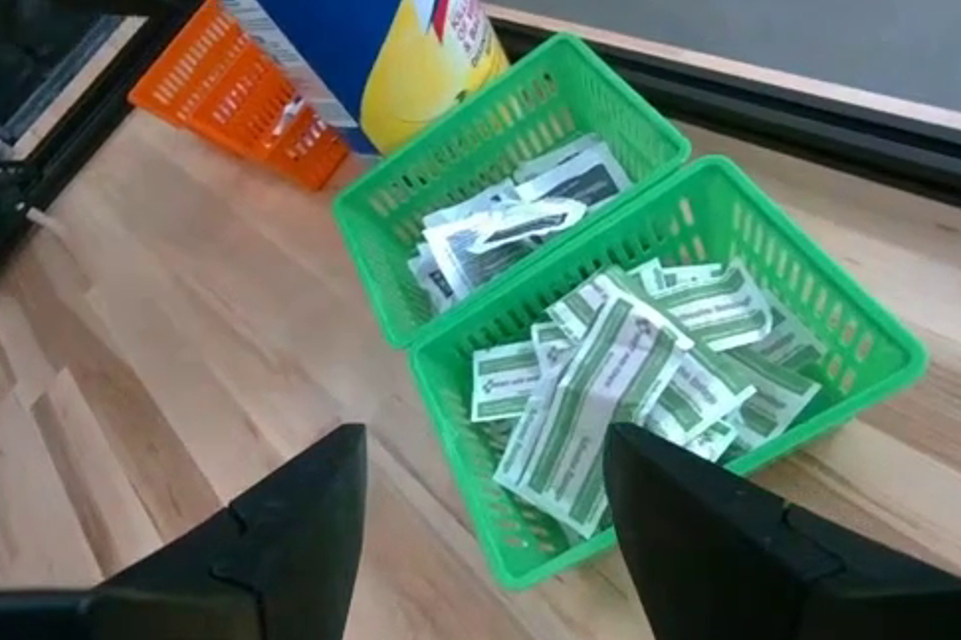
The three-part move needed to put the fingertips on the white packet seen at (x=537, y=218) is 1.5 in to the right, 0.1 in up and 7.9 in forward.
Along the gripper's pointing direction, the green bin seen at (x=706, y=218) lies ahead of the fingertips by 6.8 in.
Centering the claw on the green bin seen at (x=706, y=218) means moving it 4.1 in to the right and 0.3 in up.
